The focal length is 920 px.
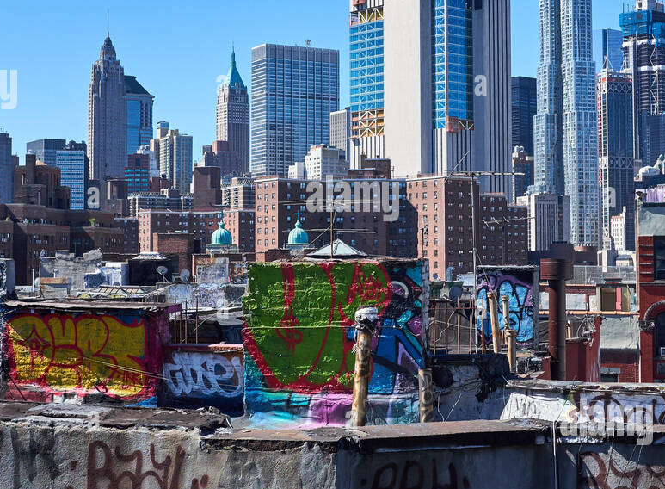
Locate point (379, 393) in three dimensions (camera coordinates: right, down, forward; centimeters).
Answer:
(100, 314, 1957)

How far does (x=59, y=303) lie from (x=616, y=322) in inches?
1199

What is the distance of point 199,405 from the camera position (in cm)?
2113

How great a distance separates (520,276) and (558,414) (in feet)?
69.2

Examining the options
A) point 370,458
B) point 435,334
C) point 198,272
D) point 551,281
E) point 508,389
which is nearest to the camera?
point 370,458

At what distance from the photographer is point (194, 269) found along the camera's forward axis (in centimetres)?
7948

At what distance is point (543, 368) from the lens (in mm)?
24902

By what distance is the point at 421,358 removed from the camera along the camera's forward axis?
19.3 meters

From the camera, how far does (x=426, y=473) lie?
26.2ft

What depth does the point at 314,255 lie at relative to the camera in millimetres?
27302

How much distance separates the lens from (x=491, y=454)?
8.11 m

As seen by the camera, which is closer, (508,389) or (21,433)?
(21,433)

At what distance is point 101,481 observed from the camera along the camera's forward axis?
825 cm

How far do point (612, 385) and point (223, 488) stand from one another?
9772 millimetres

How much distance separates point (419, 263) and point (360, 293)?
1401mm

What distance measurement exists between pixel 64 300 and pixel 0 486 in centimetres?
1472

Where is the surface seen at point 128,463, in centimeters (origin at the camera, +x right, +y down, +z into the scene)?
(-180, 193, 821)

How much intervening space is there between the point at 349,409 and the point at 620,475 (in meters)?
11.8

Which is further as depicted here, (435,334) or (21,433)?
(435,334)

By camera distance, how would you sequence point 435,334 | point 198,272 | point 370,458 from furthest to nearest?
1. point 198,272
2. point 435,334
3. point 370,458

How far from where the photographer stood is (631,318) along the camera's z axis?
143 ft

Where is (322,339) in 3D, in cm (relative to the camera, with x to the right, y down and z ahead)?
(-22, 203, 1979)

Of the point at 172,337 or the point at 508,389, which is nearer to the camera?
the point at 508,389
